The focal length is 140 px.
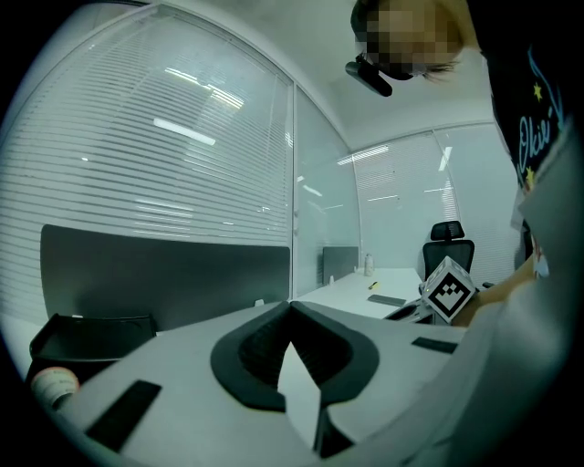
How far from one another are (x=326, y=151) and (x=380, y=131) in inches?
44.37

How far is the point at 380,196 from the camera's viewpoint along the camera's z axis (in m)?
1.463

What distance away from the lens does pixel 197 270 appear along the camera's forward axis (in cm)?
31.6

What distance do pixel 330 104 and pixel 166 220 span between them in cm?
210.9

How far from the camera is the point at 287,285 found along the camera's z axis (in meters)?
0.566

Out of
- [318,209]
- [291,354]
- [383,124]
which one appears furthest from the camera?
[383,124]

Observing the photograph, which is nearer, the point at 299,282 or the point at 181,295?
the point at 181,295

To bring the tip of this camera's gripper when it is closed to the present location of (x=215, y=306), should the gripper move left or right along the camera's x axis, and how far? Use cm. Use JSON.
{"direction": "left", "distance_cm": 22.4}

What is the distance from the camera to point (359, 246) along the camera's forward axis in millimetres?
1499

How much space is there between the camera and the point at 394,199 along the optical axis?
1.349 m

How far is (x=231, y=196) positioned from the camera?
455 millimetres

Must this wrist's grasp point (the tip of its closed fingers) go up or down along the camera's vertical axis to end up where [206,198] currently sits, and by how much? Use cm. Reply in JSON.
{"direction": "up", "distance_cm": 15.3}

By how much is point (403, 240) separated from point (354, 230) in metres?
0.579

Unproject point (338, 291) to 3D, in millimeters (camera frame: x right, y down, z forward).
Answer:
(265, 345, 707)

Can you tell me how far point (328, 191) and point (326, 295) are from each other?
728mm

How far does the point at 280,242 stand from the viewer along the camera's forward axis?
60.9 centimetres

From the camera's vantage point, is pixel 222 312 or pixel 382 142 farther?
pixel 382 142

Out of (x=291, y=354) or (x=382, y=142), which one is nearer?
(x=291, y=354)

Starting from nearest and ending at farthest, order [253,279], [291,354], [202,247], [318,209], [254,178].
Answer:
[291,354], [202,247], [253,279], [254,178], [318,209]

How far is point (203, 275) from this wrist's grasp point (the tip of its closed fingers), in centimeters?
33.3

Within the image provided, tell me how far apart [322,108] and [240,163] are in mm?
1330

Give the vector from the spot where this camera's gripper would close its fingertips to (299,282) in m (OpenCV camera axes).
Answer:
(0.039, 0.214, 0.560)

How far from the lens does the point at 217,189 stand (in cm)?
41.9

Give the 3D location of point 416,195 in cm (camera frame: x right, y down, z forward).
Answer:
(139.3, -37.9, 118.3)

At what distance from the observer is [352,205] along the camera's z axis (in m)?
1.424

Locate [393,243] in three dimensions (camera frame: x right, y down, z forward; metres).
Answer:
(1.154, 0.149, 1.325)

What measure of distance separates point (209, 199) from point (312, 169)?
2.255ft
